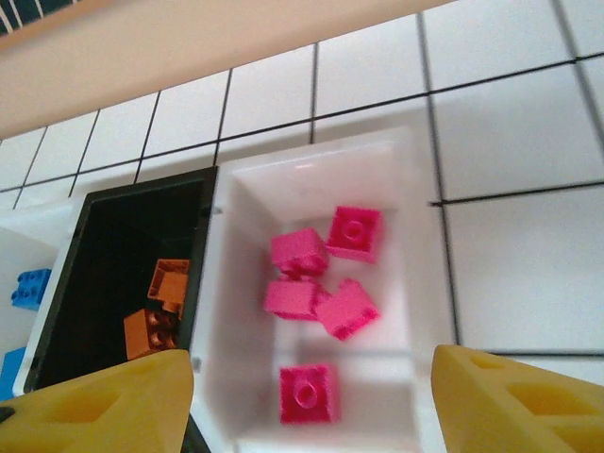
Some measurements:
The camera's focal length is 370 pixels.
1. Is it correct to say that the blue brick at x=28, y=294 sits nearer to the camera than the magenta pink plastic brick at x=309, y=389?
no
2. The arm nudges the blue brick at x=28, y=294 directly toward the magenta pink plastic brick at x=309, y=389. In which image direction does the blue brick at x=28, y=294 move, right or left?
right
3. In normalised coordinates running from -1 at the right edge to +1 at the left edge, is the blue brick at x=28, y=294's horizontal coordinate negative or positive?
positive
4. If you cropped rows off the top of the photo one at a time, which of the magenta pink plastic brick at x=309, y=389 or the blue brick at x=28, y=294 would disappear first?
the blue brick
